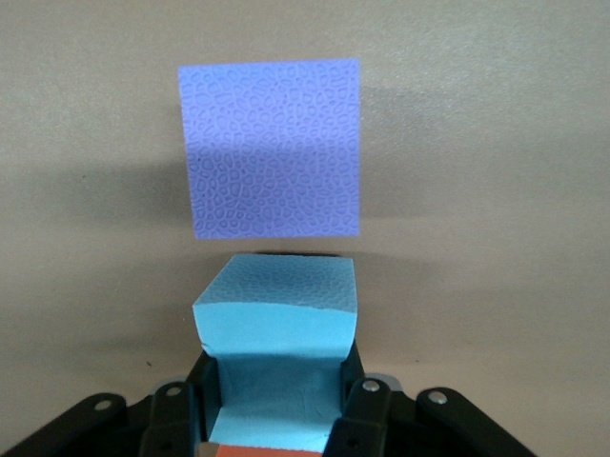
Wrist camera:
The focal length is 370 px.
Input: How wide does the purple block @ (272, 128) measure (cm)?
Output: 6.3 cm
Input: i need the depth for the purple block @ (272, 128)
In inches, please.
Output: The depth is 5.1 in.
